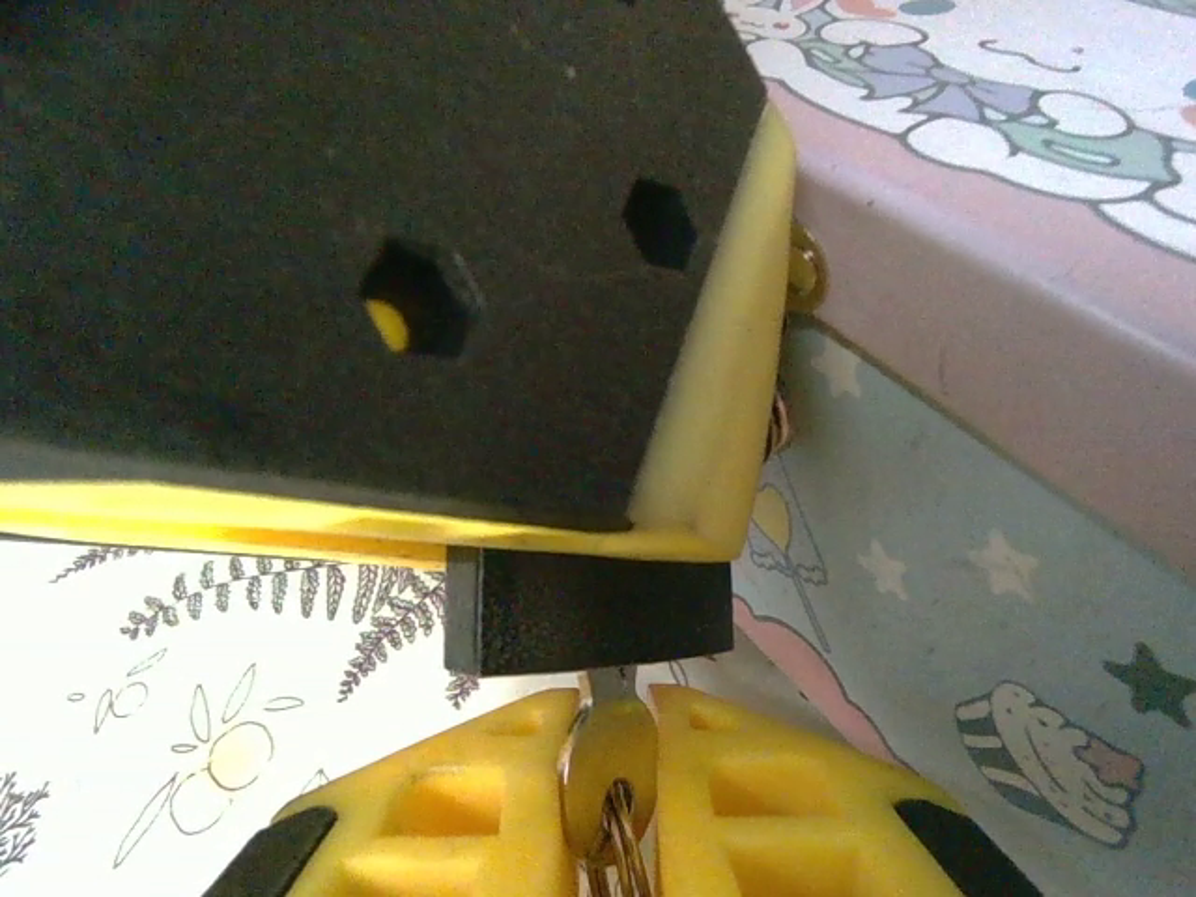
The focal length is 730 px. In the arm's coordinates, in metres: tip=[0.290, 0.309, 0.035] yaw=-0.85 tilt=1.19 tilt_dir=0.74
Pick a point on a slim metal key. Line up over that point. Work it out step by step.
Slim metal key: at (600, 763)
Spot straight below the gripper: (612, 725)
Gap right in the picture ≈ -0.001 m
Gap up in the picture ≈ -0.011 m
Picture right, in the arm's axes = (cos(yaw), sin(yaw)) = (cos(-0.85), sin(-0.85)) = (0.660, -0.751)
Picture up, in the arm's axes = (-sin(yaw), cos(yaw)) = (0.751, 0.660)
Move = gap right × picture right + gap up × picture up = -0.001 × (0.660, -0.751) + (-0.011) × (0.751, 0.660) = (-0.009, -0.007) m
Target = tip + move = (0.290, 0.309) + (-0.009, -0.007) = (0.281, 0.302) m
Length of the move = √((-0.009)² + (-0.007)²) = 0.011 m
Lined up already (within 0.02 m)? 0.011 < 0.02, so yes
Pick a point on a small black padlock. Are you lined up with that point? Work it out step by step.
Small black padlock: at (583, 610)
Spot straight below the gripper: (612, 725)
Gap right in the picture ≈ 0.000 m
Gap up in the picture ≈ -0.004 m
Picture right, in the arm's axes = (cos(yaw), sin(yaw)) = (cos(-0.85), sin(-0.85)) = (0.660, -0.751)
Picture up, in the arm's axes = (-sin(yaw), cos(yaw)) = (0.751, 0.660)
Move = gap right × picture right + gap up × picture up = 0.000 × (0.660, -0.751) + (-0.004) × (0.751, 0.660) = (-0.003, -0.003) m
Target = tip + move = (0.290, 0.309) + (-0.003, -0.003) = (0.287, 0.306) m
Length of the move = √((-0.003)² + (-0.003)²) = 0.004 m
Lined up (within 0.02 m)? 0.004 < 0.02, so yes
